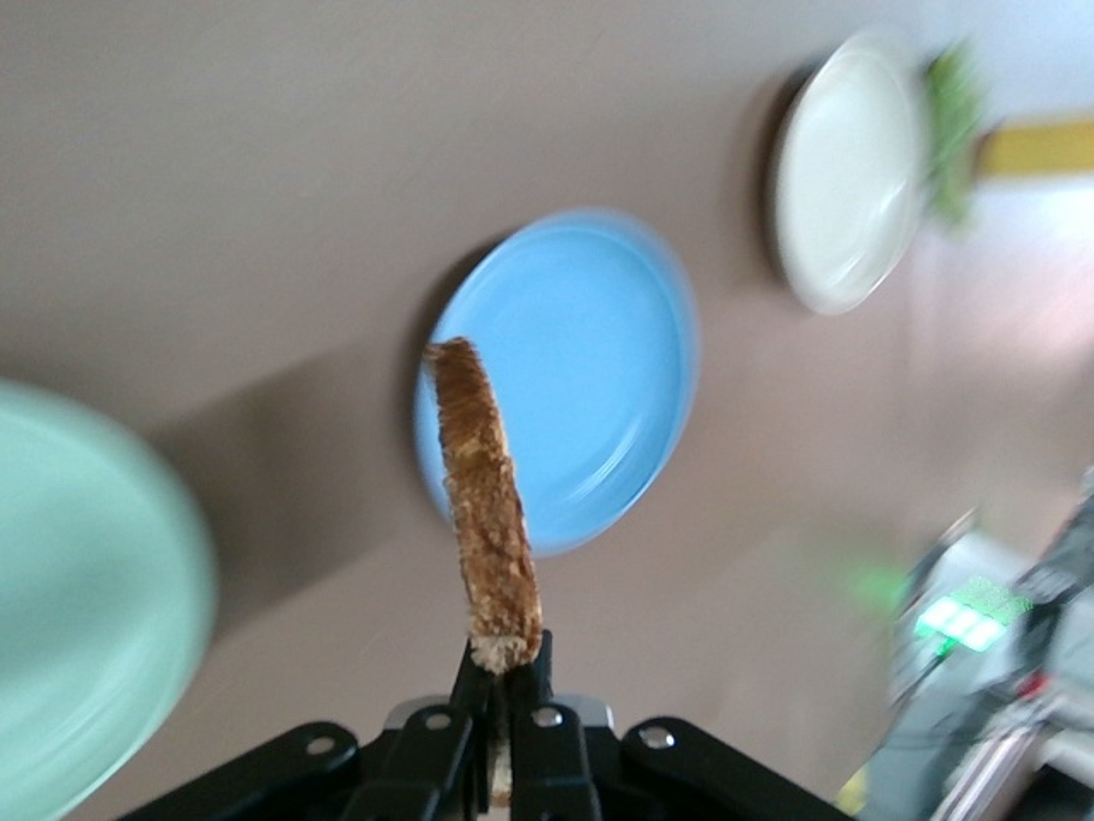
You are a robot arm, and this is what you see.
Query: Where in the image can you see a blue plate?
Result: (590, 368)
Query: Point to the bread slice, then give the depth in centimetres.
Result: (486, 507), 14 cm
